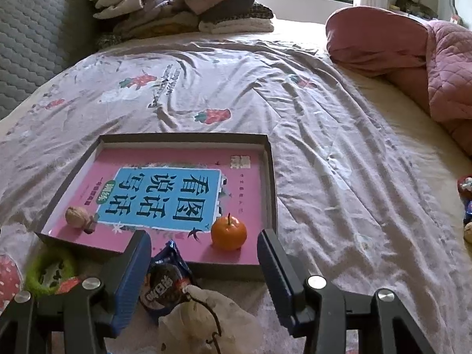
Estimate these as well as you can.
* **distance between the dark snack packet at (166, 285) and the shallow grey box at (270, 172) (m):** 0.206
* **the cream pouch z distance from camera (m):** 0.170
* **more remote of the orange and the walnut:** walnut
